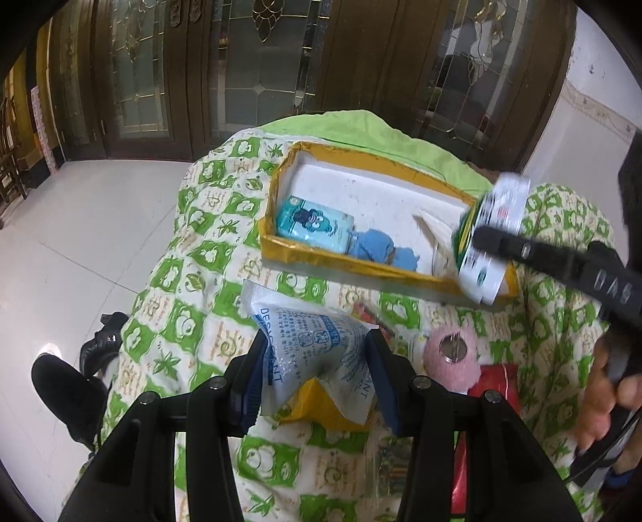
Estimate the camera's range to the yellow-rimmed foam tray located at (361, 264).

19.5 cm

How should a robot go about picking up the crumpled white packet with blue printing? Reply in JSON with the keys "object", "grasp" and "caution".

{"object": "crumpled white packet with blue printing", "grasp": "pinch a loose fold or edge gently between the jaws and lift slowly", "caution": "avoid squeezing hard, since the thin wrapping could tear or slip"}

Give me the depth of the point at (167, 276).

21.3 cm

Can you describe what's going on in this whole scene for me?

A black gripper reaches over a surface covered with a green-and-white patterned cloth, where a yellow-edged box with a white interior sits among assorted packets and a round pink item. A second black device is held by a hand on the right. Dark wooden doors with decorative glass panels and a pale shiny floor are in the background.

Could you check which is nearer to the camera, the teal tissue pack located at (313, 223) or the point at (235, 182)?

the teal tissue pack located at (313, 223)

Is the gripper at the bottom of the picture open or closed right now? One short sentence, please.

The gripper is open, with its two dark jaws spread apart.

